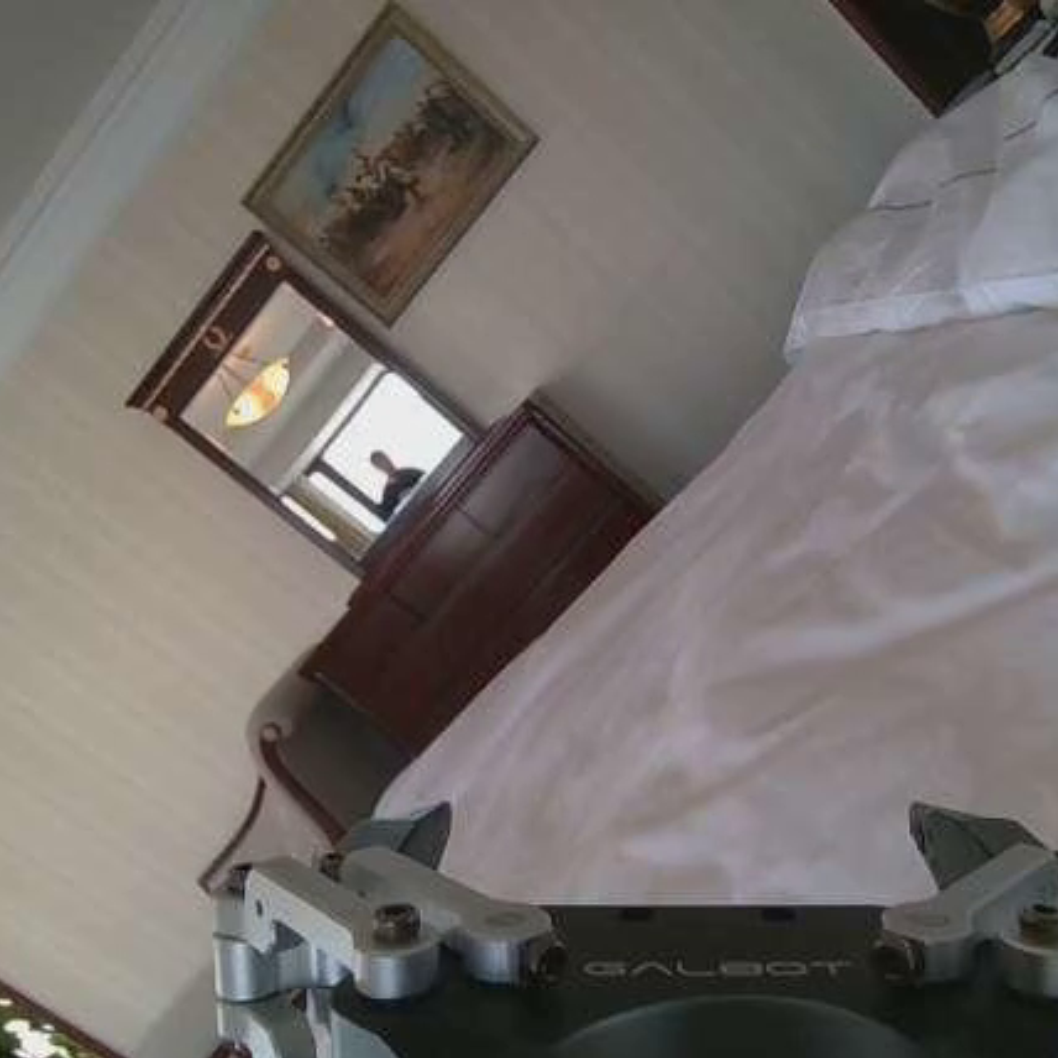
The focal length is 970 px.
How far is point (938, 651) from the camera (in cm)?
56.8
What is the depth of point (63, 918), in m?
3.916
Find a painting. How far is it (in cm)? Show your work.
Position in the image: (404, 149)
Opposite edges: (312, 261), (464, 72)
Apparent size = sqrt((464 - 312)**2 + (261 - 72)**2) = 243 px
Real size ~ 78.9 cm
Depth = focal length * real size / apparent size = 970 * 78.9 / 243 = 315.0 cm
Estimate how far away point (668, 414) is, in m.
3.438
